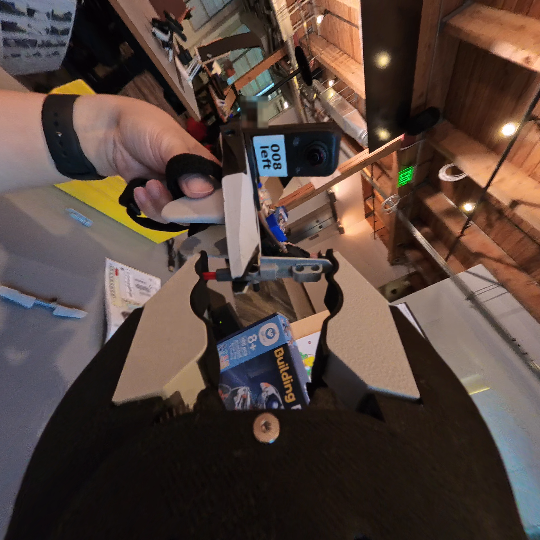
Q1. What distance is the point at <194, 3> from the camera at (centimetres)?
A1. I'd estimate 500 centimetres.

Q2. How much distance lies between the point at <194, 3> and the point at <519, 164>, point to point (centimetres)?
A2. I'd say 693 centimetres.

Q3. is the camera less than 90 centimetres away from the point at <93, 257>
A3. yes

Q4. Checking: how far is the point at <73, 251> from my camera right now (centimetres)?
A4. The depth is 38 centimetres.

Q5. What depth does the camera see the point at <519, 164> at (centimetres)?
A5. Roughly 256 centimetres.

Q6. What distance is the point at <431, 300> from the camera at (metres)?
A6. It's roughly 4.10 metres from the lens.

